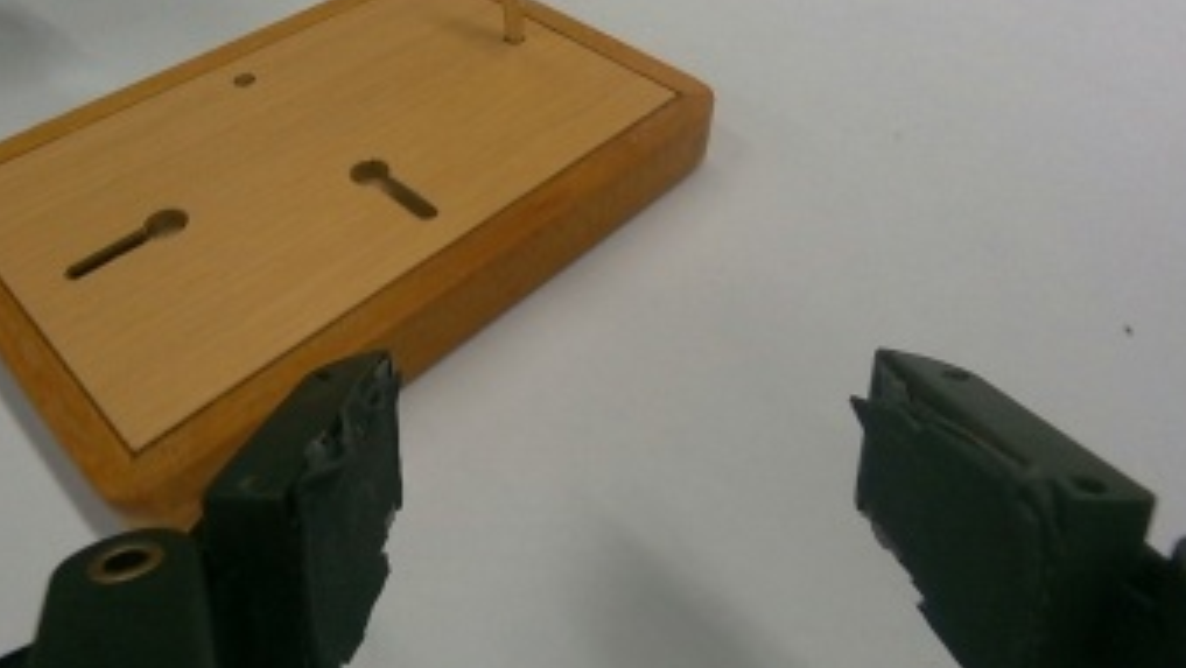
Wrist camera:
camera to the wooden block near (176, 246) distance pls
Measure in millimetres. 165 millimetres
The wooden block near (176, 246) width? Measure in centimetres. 16.6 centimetres
